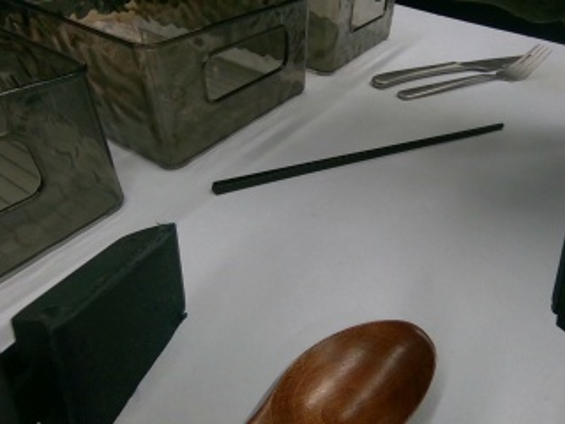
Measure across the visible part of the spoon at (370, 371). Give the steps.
Real span ≈ 5.6 cm
Edges: (285, 371), (433, 371)
Span in the image = 433 - 285 = 148 px
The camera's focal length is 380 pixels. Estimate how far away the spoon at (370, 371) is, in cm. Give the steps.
Distance = focal length × real span / span in the image = 380 × 5.6 / 148 = 14.4 cm
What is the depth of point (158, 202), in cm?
21.9
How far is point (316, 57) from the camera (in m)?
0.353
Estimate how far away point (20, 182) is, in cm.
20.8
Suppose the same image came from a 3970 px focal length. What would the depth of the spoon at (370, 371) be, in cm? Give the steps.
Distance = focal length × real span / span in the image = 3970 × 5.6 / 148 = 150.2 cm
